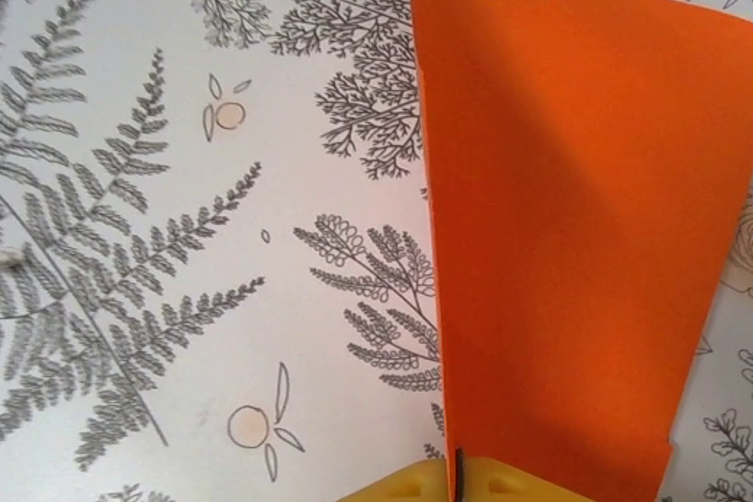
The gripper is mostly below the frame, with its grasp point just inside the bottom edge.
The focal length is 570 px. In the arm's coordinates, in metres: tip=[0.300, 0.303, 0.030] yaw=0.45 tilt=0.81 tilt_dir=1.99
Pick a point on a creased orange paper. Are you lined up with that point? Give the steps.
Creased orange paper: pixel (597, 112)
Going straight down, the gripper lands at: (452, 489)
Offset right in the image ≈ 0.035 m
Offset up in the image ≈ 0.082 m
Image right, in the arm's axes = (cos(yaw), sin(yaw)) = (cos(0.45), sin(0.45)) = (0.900, 0.435)
Image up, in the arm's axes = (-sin(yaw), cos(yaw)) = (-0.435, 0.900)
Move = offset right × image right + offset up × image up = 0.035 × (0.900, 0.435) + 0.082 × (-0.435, 0.900) = (-0.004, 0.089) m
Goal = tip + move = (0.300, 0.303) + (-0.004, 0.089) = (0.296, 0.392) m
Length of the move = √((-0.004)² + 0.089²) = 0.089 m
Lined up (within 0.02 m)? 0.089 ≥ 0.02, so no
